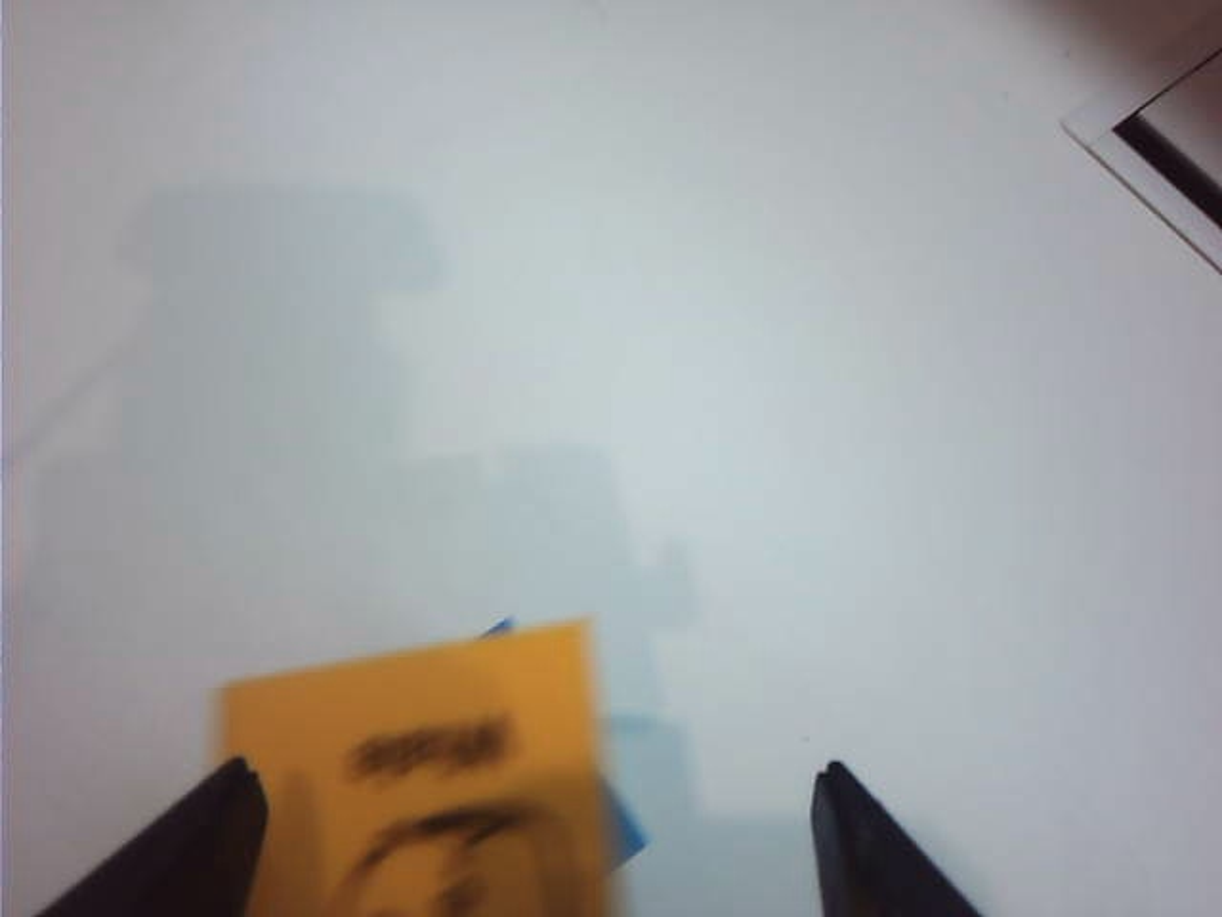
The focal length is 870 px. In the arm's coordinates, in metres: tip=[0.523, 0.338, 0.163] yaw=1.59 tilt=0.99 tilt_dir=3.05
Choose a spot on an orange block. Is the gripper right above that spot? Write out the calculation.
Orange block: at (430, 774)
Where the gripper would land: (528, 803)
Gap right in the image ≈ -0.013 m
Gap up in the image ≈ 0.003 m
Image right, in the arm's axes = (cos(yaw), sin(yaw)) = (cos(1.59), sin(1.59)) = (-0.019, 1.000)
Image up, in the arm's axes = (-sin(yaw), cos(yaw)) = (-1.000, -0.019)
Move = gap right · image right + gap up · image up = -0.013 · (-0.019, 1.000) + 0.003 · (-1.000, -0.019) = (-0.003, -0.013) m
Target = tip + move = (0.523, 0.338) + (-0.003, -0.013) = (0.520, 0.325) m
Length of the move = √((-0.003)² + (-0.013)²) = 0.013 m
Lined up (within 0.02 m)? 0.013 < 0.02, so yes
